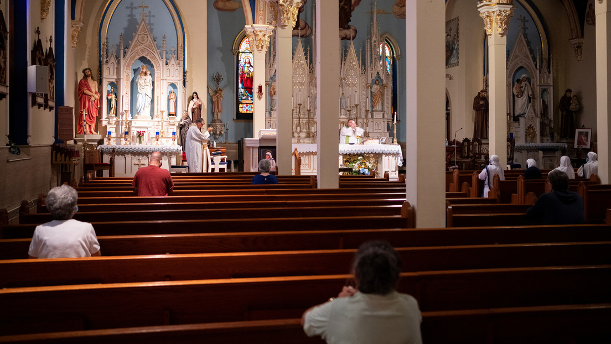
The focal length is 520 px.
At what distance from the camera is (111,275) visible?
3.01 metres

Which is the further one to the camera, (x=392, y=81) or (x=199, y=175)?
(x=392, y=81)

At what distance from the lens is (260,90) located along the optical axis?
16234 millimetres

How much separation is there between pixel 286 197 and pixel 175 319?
369cm

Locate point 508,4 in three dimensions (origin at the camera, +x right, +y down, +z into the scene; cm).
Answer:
(481, -396, 1236)

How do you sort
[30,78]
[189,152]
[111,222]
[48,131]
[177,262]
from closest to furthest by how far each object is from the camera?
[177,262], [111,222], [30,78], [48,131], [189,152]

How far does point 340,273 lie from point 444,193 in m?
1.92

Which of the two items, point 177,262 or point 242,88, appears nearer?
point 177,262

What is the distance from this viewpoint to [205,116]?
57.4ft

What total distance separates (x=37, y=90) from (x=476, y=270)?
29.6ft

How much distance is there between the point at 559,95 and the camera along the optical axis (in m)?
20.2

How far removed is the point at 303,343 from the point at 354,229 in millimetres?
2238

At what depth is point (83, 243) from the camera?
10.9ft

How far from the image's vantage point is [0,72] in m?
8.17

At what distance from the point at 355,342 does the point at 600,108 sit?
8738 millimetres

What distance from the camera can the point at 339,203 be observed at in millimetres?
5711

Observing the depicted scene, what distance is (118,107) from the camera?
55.4ft

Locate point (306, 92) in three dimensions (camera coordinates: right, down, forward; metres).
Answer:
(0.03, -2.84, 18.69)

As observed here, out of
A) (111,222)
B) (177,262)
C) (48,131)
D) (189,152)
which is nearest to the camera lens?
(177,262)

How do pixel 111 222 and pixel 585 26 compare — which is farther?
pixel 585 26

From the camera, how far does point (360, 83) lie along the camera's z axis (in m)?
19.3

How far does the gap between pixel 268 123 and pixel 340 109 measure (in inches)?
108

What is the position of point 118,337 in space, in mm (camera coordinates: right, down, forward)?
(-788, 695, 2199)
